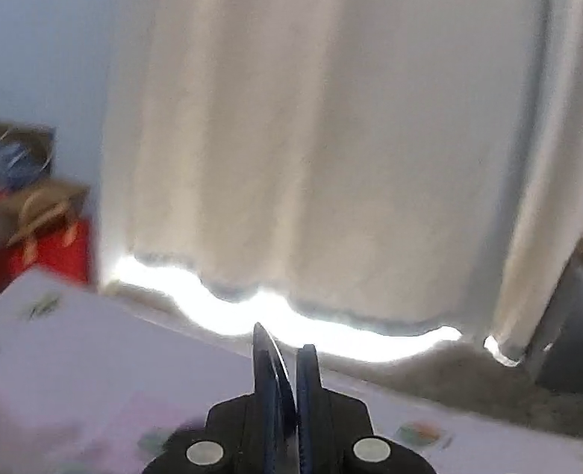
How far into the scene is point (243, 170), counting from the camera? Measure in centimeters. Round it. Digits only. 139
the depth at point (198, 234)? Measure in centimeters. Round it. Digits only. 150
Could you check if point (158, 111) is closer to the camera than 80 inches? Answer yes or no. Yes
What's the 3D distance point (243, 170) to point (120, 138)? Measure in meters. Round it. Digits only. 0.39
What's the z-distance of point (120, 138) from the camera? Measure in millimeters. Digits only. 1314
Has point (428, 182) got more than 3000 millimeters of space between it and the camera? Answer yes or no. No
